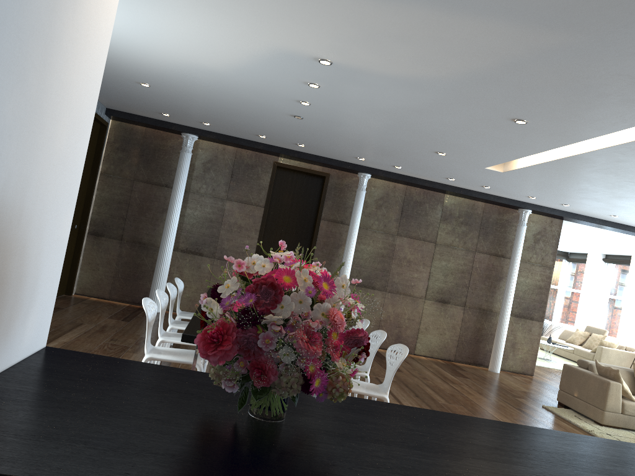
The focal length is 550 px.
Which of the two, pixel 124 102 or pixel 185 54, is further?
pixel 124 102

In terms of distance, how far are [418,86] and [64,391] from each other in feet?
12.7

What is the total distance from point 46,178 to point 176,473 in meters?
0.99

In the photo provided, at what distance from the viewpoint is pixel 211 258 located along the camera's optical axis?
362 inches

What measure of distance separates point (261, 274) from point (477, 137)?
4.83 metres

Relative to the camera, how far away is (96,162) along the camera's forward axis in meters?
8.72

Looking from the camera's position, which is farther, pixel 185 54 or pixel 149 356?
pixel 185 54

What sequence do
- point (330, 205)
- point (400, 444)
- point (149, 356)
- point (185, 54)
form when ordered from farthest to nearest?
point (330, 205)
point (185, 54)
point (149, 356)
point (400, 444)

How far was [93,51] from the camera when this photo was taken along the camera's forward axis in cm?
186

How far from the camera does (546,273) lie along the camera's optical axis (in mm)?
10010

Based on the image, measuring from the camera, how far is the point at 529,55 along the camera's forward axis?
3.60 m

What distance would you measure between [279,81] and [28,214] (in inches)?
158

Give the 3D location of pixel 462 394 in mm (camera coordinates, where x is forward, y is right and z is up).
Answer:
(7187, 1901, -2046)

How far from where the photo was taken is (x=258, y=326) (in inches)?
59.7

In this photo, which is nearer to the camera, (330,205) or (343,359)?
(343,359)

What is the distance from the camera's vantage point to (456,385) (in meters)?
7.68

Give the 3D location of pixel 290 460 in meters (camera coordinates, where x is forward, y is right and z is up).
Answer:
(1.40, -0.07, -0.56)

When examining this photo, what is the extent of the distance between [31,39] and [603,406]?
24.4 ft

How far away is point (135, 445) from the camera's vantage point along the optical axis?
1.29 m

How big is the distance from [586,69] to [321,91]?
246cm

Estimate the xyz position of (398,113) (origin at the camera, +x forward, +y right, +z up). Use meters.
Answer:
(5.59, 0.82, 1.26)

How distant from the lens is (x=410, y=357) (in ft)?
30.5

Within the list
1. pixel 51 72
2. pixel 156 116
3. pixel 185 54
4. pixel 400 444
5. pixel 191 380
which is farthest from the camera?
pixel 156 116
